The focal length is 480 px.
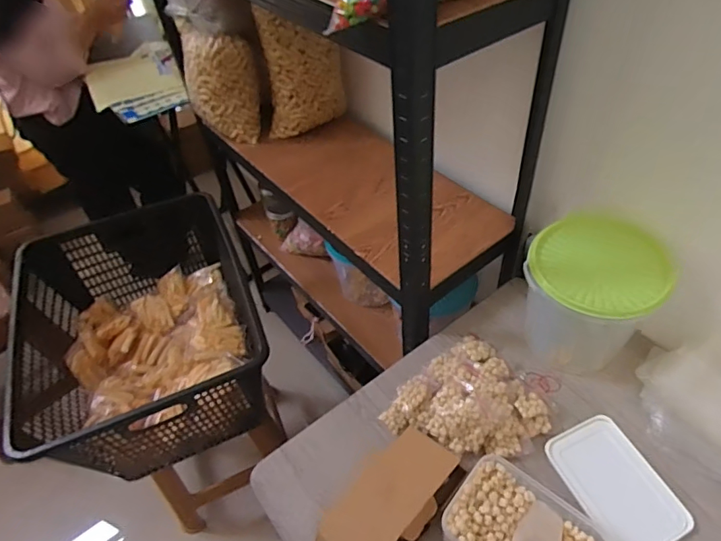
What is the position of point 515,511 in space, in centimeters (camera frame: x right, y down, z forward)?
(20.7, 32.0, 62.3)

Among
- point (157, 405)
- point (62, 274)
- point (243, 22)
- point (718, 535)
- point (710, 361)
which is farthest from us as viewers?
point (62, 274)

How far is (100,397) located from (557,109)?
1070 mm

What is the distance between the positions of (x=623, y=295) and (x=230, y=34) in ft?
3.161

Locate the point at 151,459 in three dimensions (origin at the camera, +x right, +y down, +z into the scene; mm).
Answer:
(-416, 379, 996)

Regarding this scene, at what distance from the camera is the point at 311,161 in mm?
1208

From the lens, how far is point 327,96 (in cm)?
118.8

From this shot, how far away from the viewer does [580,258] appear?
2.431 ft

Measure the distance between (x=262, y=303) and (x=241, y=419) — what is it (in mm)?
899

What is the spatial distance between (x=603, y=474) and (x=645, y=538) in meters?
0.093

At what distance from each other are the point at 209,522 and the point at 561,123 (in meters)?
1.473

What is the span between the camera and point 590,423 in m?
0.747

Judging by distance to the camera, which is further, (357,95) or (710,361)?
(357,95)

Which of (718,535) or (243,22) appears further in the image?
(243,22)

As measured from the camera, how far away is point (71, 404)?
1013 millimetres

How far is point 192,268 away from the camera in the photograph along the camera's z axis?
131.0 cm

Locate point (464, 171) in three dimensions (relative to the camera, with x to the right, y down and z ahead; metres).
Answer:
(0.227, -0.214, 1.025)

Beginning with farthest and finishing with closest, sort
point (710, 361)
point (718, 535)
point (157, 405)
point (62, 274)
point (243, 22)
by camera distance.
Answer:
point (62, 274) > point (243, 22) > point (157, 405) > point (710, 361) > point (718, 535)

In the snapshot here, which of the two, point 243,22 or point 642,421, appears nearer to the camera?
point 642,421

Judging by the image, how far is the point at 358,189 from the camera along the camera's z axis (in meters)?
1.094

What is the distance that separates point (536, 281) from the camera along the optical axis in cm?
72.5

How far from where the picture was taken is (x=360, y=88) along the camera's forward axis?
1.229 m

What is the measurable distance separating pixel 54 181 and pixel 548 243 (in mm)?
2538
